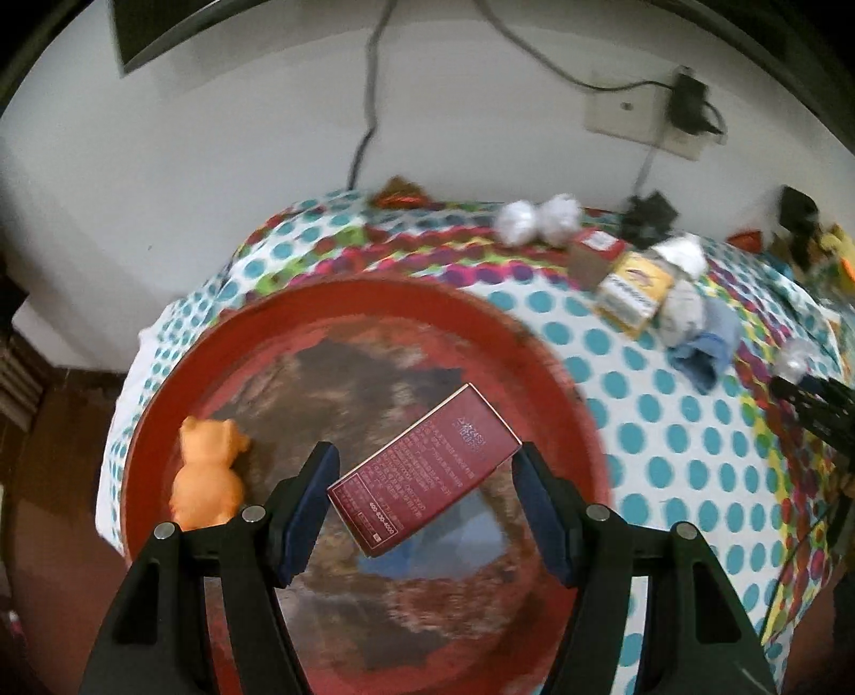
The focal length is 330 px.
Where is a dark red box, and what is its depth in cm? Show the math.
Position in the image: (447, 454)
Opposite edges: (397, 437), (449, 506)
Size in the image = √((449 - 397)² + (506 - 437)²) = 86 px
Real size ≈ 2.9 cm
Depth = focal length × real size / size in the image = 330 × 2.9 / 86 = 11.1 cm
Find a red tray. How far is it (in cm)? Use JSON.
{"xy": [342, 360], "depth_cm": 25.3}
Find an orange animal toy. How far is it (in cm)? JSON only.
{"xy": [206, 486], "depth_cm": 15.6}
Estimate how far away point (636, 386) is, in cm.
22.2
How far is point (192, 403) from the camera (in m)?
0.230
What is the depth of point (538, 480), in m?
0.087
